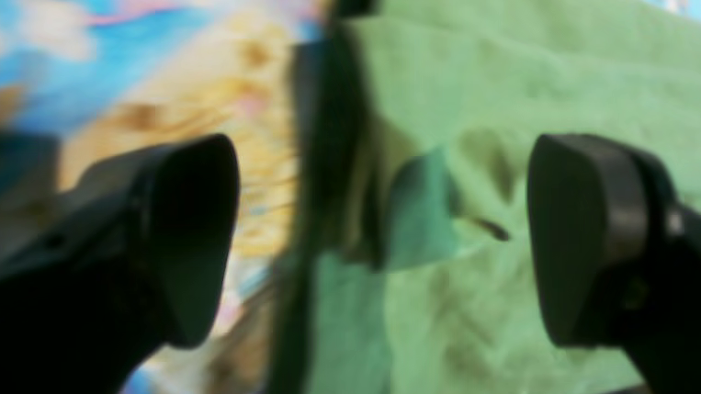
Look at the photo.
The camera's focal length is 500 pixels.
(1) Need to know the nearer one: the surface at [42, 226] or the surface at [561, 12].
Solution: the surface at [42, 226]
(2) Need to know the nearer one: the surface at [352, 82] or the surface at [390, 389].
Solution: the surface at [352, 82]
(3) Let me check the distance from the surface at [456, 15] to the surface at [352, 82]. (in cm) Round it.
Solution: about 4cm
